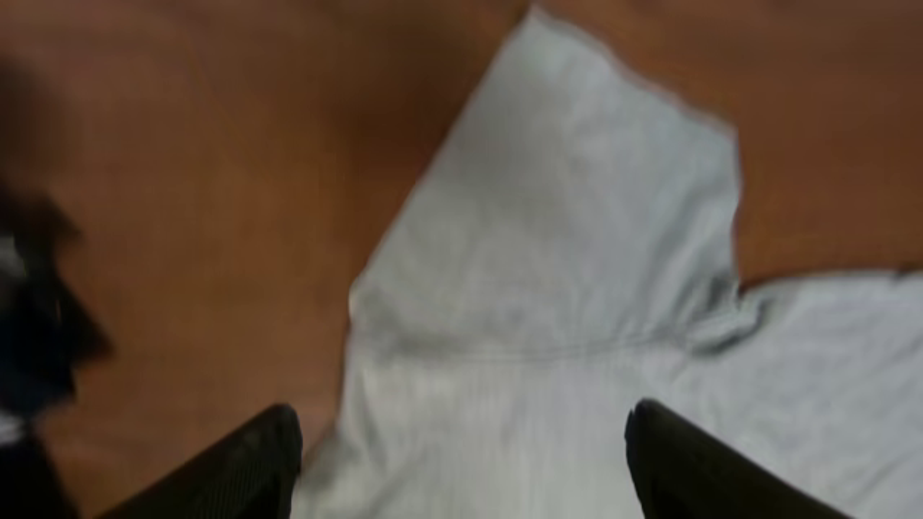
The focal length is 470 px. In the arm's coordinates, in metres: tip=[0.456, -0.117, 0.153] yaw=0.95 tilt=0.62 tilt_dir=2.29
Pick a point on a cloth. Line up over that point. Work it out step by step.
Cloth: at (545, 304)
Going straight down, the gripper lands at: (413, 364)
Offset right in the image ≈ 0.074 m
Offset up in the image ≈ 0.033 m
Image right, in the arm's axes = (cos(yaw), sin(yaw)) = (cos(0.95), sin(0.95)) = (0.582, 0.813)
Image up, in the arm's axes = (-sin(yaw), cos(yaw)) = (-0.813, 0.582)
Move = offset right · image right + offset up · image up = 0.074 · (0.582, 0.813) + 0.033 · (-0.813, 0.582) = (0.016, 0.079) m
Goal = tip + move = (0.456, -0.117) + (0.016, 0.079) = (0.472, -0.038) m
Length of the move = √(0.016² + 0.079²) = 0.081 m
Lined up before moving (within 0.02 m)? 0.081 ≥ 0.02, so no
